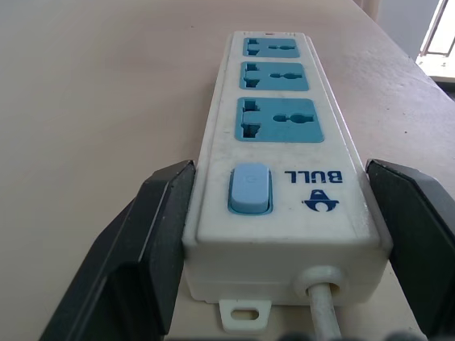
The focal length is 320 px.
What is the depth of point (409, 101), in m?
0.223
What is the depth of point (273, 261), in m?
0.086
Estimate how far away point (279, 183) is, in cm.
9.8
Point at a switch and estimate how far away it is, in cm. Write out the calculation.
Location: (250, 192)
Opposite edges: (231, 188), (270, 188)
Apparent size = 270 − 231 = 39 px
Actual size ≈ 1.1 cm
Distance from the camera = focal length × actual size ÷ apparent size = 320 × 1.1 ÷ 39 = 9.0 cm
